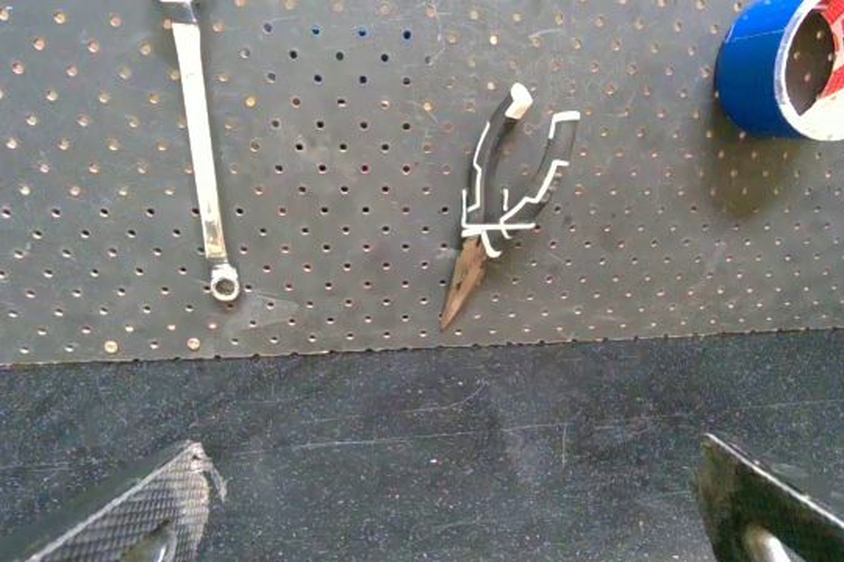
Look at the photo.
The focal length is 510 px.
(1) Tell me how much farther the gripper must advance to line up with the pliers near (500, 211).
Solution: I'd say 10.0 in.
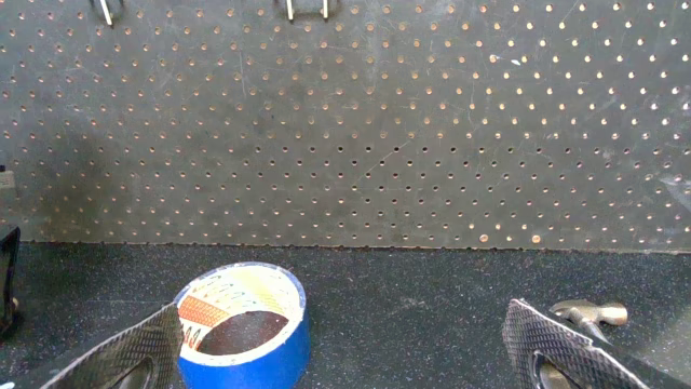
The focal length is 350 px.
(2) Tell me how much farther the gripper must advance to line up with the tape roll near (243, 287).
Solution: I'd say 5.4 in.
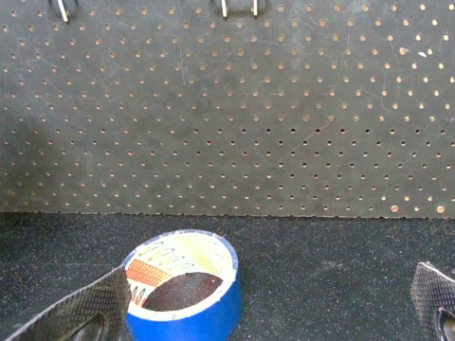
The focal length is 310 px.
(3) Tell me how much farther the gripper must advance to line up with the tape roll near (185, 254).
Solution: I'd say 5.4 in.
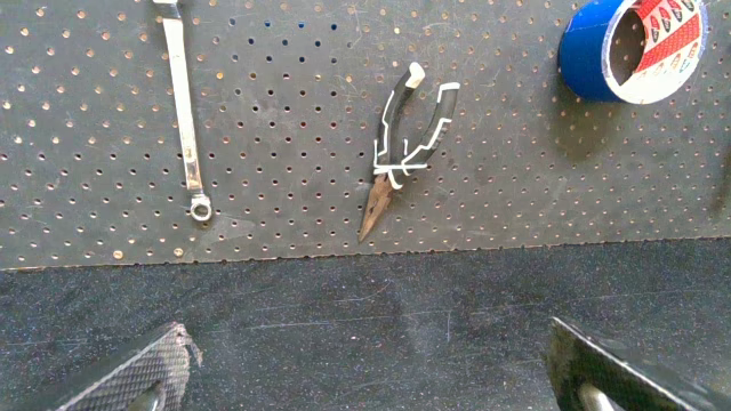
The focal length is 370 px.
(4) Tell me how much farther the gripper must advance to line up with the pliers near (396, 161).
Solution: I'd say 9.8 in.
